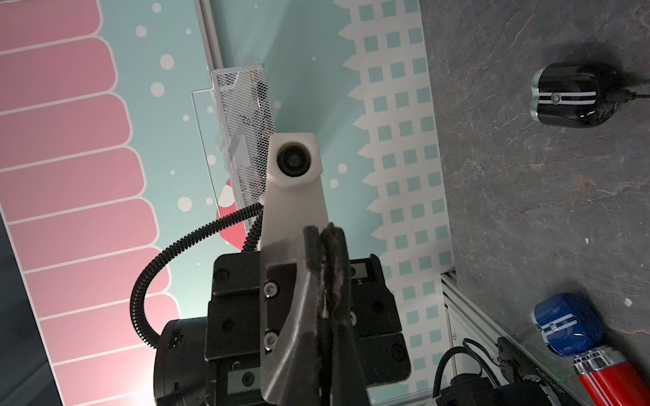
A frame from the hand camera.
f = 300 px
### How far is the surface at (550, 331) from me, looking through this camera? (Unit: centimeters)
36cm

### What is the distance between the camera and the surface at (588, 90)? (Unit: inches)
10in

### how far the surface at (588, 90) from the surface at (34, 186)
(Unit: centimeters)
94cm

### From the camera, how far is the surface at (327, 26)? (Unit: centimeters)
62cm

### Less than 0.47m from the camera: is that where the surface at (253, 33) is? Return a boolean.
false

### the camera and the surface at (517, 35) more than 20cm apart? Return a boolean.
true

